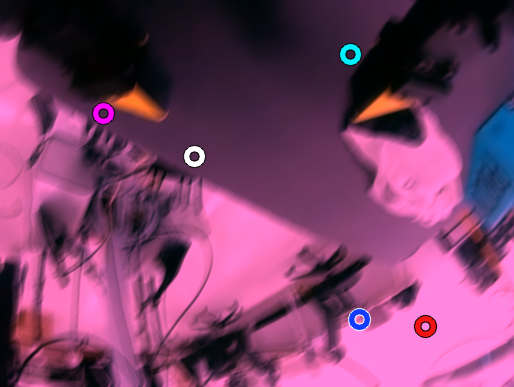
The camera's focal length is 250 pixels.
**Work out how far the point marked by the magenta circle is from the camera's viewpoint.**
about 16.2 cm

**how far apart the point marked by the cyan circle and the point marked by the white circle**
about 17.1 cm

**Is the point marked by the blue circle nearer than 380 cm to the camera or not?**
yes

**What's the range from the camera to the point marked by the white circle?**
about 22.5 cm

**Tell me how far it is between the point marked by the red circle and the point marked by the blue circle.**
about 89.4 cm

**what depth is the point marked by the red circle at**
about 225.7 cm

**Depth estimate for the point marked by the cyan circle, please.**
about 19.0 cm

